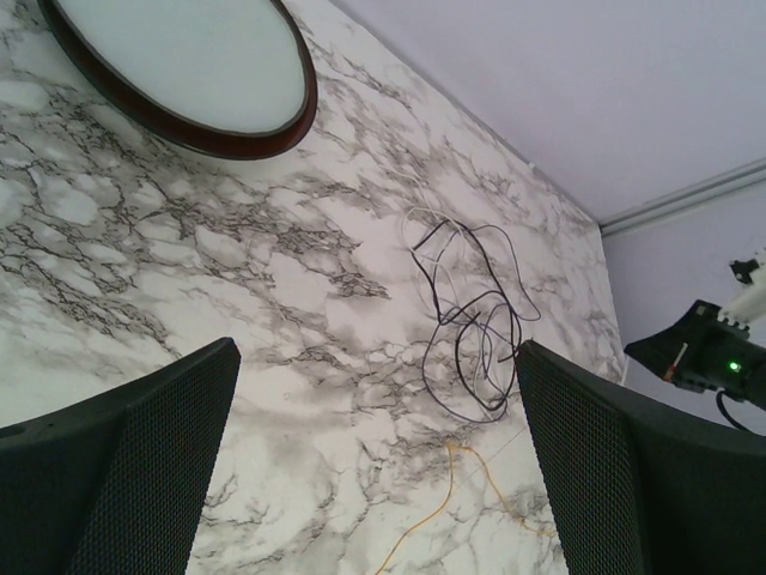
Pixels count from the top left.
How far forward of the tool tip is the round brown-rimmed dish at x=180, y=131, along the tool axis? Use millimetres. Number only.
191

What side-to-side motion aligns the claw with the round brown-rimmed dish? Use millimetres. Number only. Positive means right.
-126

